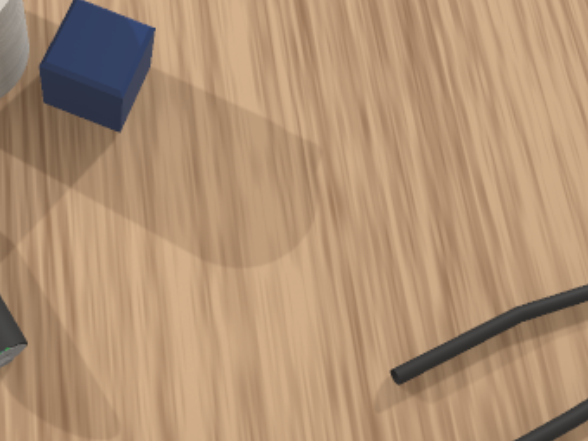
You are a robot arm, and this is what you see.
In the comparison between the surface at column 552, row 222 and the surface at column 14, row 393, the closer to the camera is the surface at column 14, row 393.
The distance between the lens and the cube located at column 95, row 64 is 21 centimetres.
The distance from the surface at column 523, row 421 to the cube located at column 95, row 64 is 15 centimetres.
